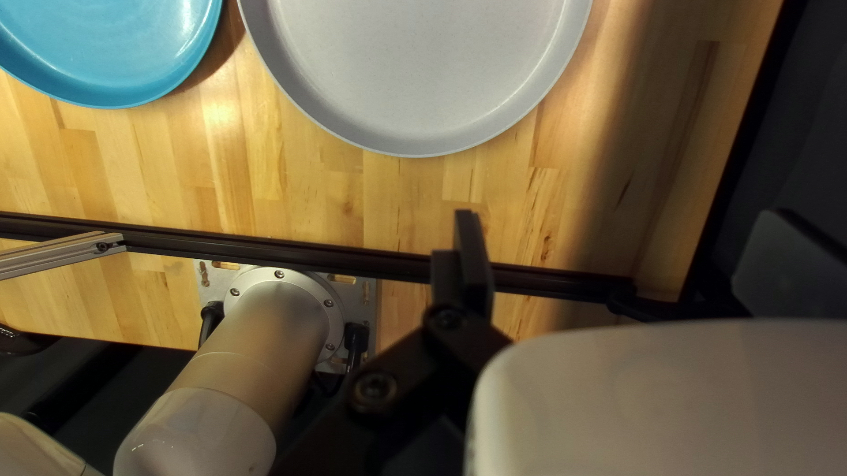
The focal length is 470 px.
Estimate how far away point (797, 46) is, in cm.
32.5
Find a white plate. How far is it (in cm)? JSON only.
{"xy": [416, 75], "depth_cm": 36.6}
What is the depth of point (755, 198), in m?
0.36
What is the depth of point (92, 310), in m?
0.52
